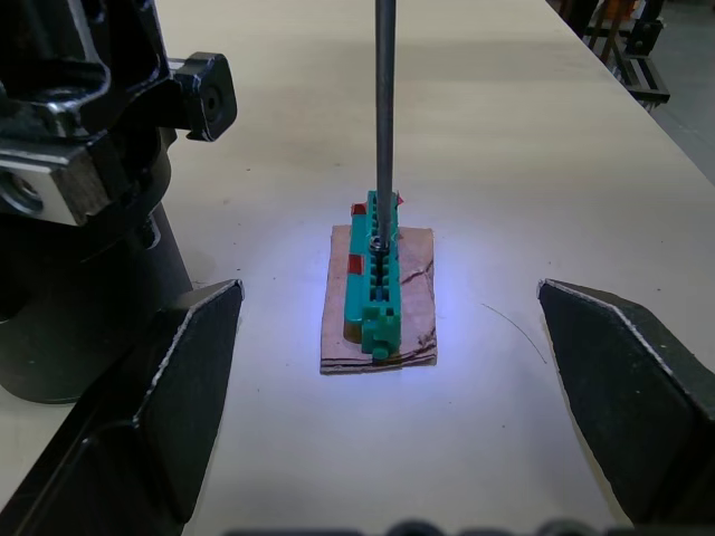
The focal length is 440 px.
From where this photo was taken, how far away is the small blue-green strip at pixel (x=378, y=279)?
around 105 millimetres
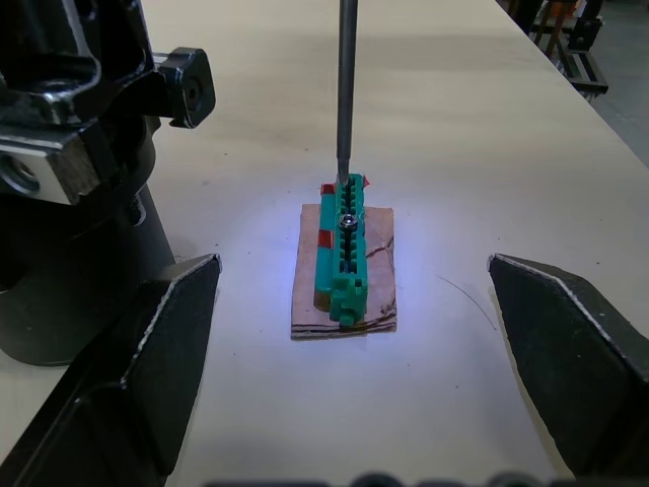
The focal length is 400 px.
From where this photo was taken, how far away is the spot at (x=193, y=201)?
around 142 millimetres
